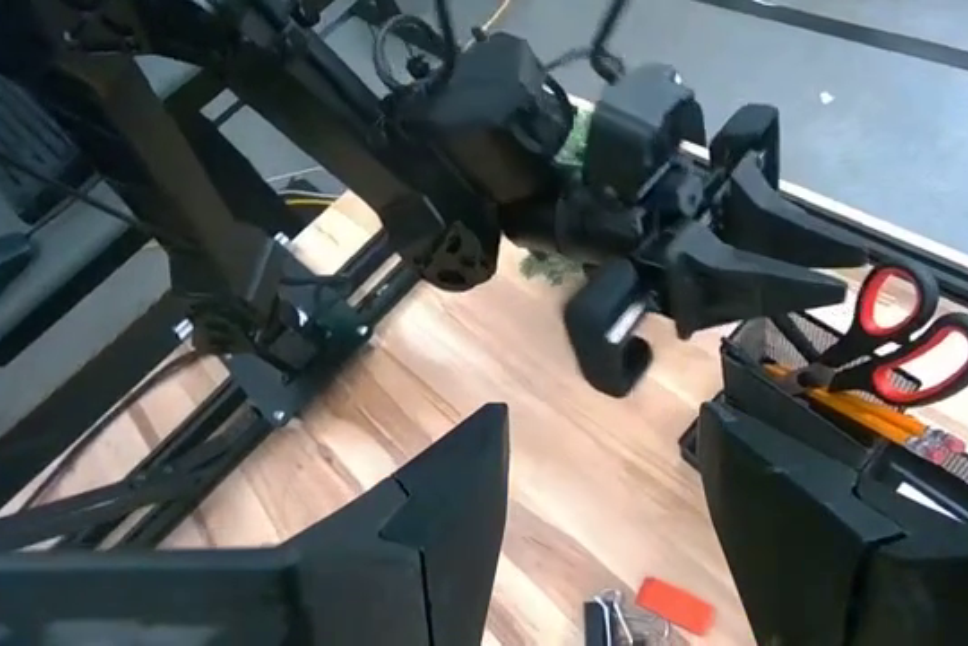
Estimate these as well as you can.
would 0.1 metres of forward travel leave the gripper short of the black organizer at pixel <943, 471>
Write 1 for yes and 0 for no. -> 1
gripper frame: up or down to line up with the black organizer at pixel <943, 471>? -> down
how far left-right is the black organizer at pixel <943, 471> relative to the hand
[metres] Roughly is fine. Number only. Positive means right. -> 0.24
